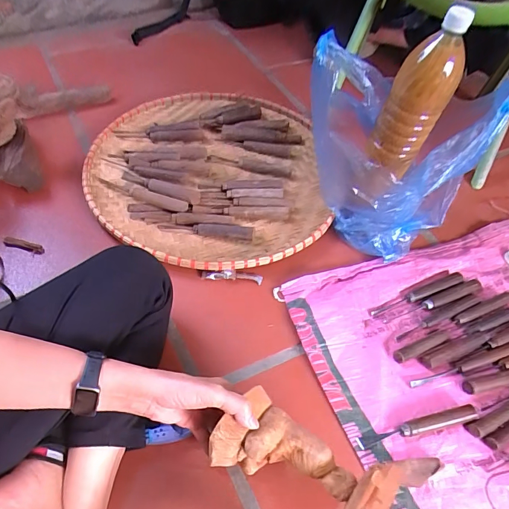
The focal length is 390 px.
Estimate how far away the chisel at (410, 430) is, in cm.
53.1
